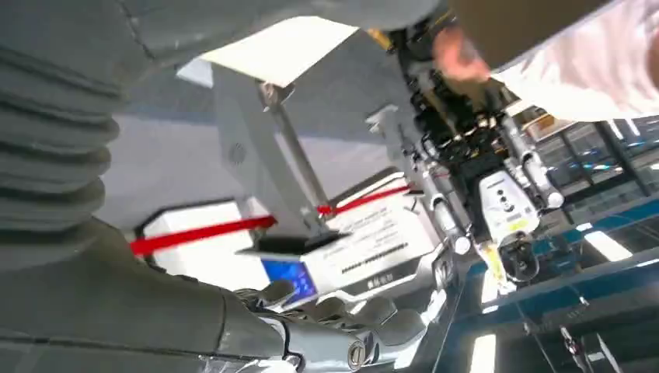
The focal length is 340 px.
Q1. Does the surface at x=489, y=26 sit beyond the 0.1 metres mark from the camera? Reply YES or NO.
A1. YES

